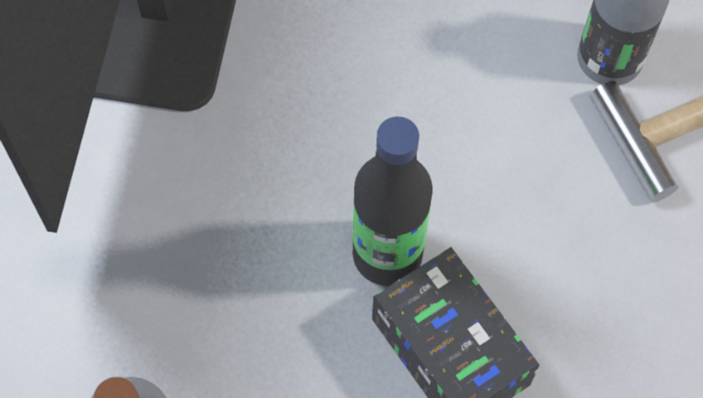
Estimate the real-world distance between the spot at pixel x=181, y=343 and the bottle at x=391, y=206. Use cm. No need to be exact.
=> Around 24cm.
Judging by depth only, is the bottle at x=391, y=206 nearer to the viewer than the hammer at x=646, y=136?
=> Yes.
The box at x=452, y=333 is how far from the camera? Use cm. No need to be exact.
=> Around 111cm.
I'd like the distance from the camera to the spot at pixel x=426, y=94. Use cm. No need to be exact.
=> Around 126cm.
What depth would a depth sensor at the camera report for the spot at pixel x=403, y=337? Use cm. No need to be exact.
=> Around 111cm.
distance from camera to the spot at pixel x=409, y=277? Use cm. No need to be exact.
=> Around 113cm.
